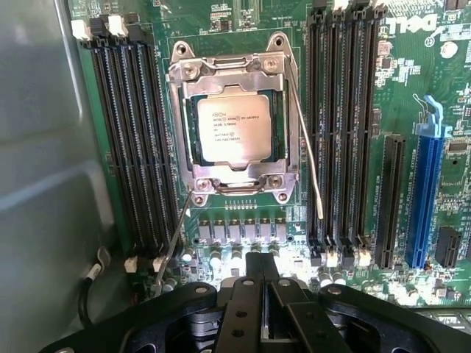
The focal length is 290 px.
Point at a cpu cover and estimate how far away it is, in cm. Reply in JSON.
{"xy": [233, 71], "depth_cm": 16.3}
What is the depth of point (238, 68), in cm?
16.3
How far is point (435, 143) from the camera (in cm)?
16.4
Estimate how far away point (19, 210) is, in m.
0.130
